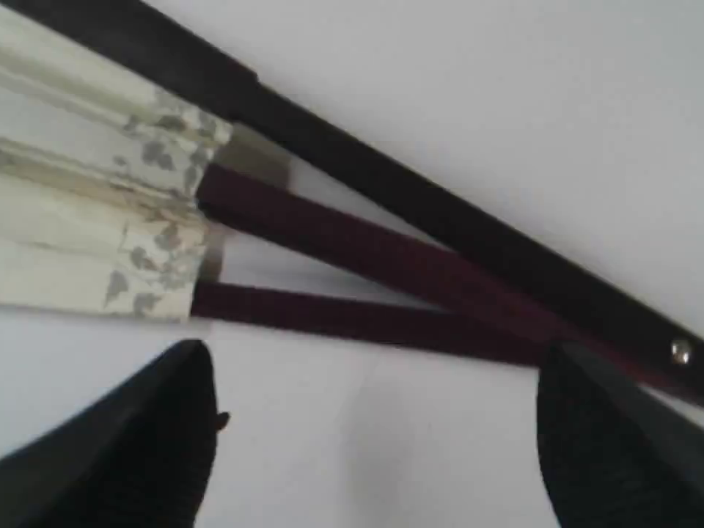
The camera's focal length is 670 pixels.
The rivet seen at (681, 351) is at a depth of 0.147 m.
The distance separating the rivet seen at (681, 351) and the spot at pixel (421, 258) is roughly 0.061 m.
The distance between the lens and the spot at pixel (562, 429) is 0.107 m.
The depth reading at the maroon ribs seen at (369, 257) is 0.153 m.
